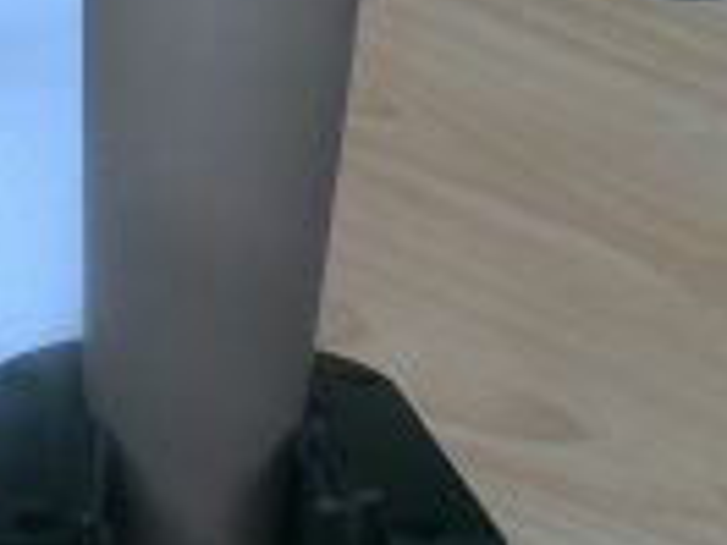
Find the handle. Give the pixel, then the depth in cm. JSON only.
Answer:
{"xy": [234, 68], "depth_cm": 7.3}

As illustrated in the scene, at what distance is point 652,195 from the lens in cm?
31.6

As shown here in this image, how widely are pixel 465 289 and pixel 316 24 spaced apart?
214 mm

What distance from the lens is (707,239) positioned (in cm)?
31.2

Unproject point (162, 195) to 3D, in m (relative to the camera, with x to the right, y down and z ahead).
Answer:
(-0.013, -0.005, 0.076)

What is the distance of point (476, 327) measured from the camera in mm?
281

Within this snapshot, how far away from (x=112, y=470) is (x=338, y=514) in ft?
0.058

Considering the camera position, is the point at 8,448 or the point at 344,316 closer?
the point at 8,448

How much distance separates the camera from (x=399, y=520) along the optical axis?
0.079m

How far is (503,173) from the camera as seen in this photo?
0.310 metres

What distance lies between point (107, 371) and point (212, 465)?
1.0cm

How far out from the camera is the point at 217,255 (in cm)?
7.8

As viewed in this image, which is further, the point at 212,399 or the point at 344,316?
the point at 344,316

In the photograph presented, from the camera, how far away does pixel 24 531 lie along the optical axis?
74 millimetres

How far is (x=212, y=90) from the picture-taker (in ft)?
0.241

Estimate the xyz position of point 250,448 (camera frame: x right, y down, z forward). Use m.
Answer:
(-0.008, 0.013, 0.086)
